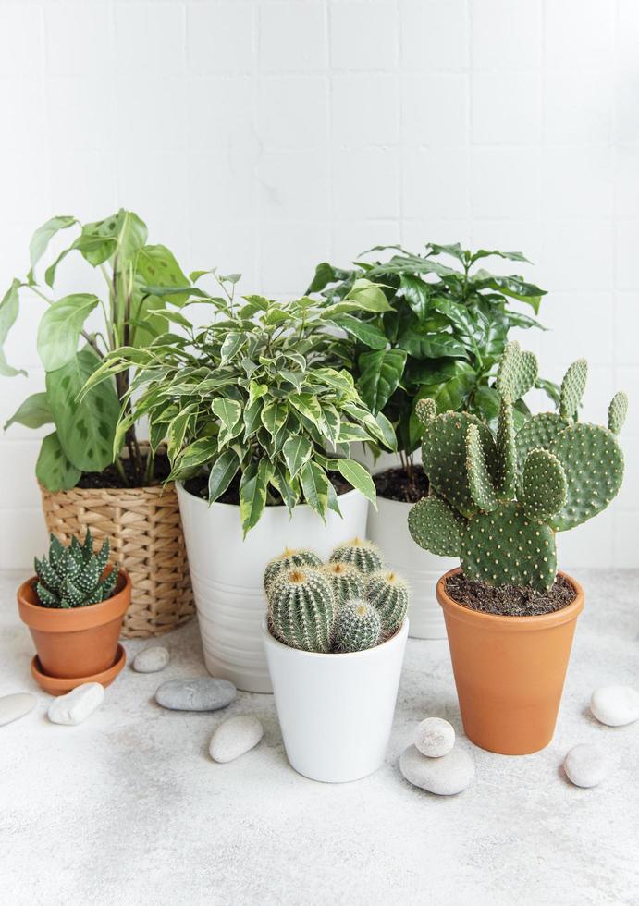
the small terracotta pot at (509, 671) distance from lens: 39.5 inches
camera depth of the woven wicker basket planter at (134, 547): 46.9 inches
range the woven wicker basket planter at (134, 547) to the terracotta saucer at (77, 680): 5.5 inches
depth of the terracotta saucer: 44.0 inches
d(the small terracotta pot at (509, 671), the white pebble at (438, 771)): 3.8 inches
more distant of the white pebble at (438, 771) / pixel (99, 496): pixel (99, 496)
